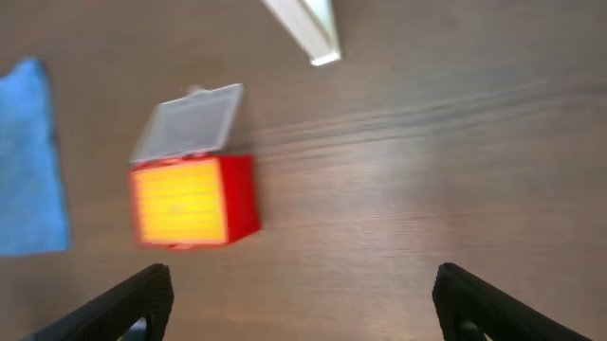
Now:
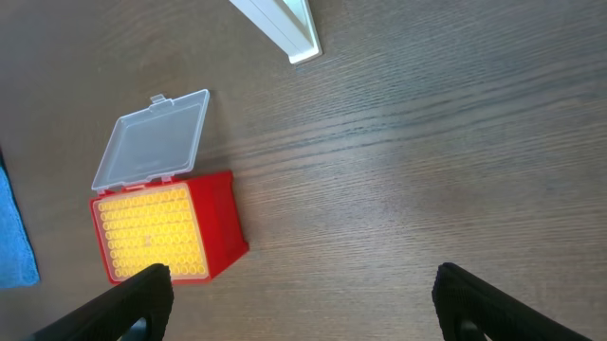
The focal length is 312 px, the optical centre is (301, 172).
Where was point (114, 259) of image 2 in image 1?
[143, 224]
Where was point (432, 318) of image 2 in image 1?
[420, 301]
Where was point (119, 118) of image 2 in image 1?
[160, 104]
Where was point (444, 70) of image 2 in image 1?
[445, 78]
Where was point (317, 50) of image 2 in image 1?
[338, 56]
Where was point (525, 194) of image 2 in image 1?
[511, 191]
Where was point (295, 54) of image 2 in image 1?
[318, 58]
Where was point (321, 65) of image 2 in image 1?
[340, 69]
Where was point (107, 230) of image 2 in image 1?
[140, 198]
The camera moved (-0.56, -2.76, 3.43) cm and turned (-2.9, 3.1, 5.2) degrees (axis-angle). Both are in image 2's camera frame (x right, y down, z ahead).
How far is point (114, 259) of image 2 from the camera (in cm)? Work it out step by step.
In image 1: (143, 224)
Lens distortion: small
Without the rotation = (143, 224) rotated by (2.9, -3.1, -5.2) degrees = (127, 224)
Shift in y = 224 − 259 = -35 px
Pixels from centre = 224 − 172 = 52 px
Depth = (focal length × move down − pixels from centre × move ahead) / shift = (312 × (-2.76) − 52 × 3.43) / (-35) = (-861.12 − 178.36) / (-35) = -1039.48 / (-35) = 29.7 cm
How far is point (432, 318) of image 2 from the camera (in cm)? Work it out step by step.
In image 1: (420, 301)
Lens distortion: small
Without the rotation = (420, 301) rotated by (2.9, -3.1, -5.2) degrees = (409, 271)
Shift in y = 271 − 318 = -47 px
Pixels from centre = 271 − 172 = 99 px
Depth = (focal length × move down − pixels from centre × move ahead) / shift = (312 × (-2.76) − 99 × 3.43) / (-47) = (-861.12 − 339.57) / (-47) = -1200.69 / (-47) = 25.5 cm
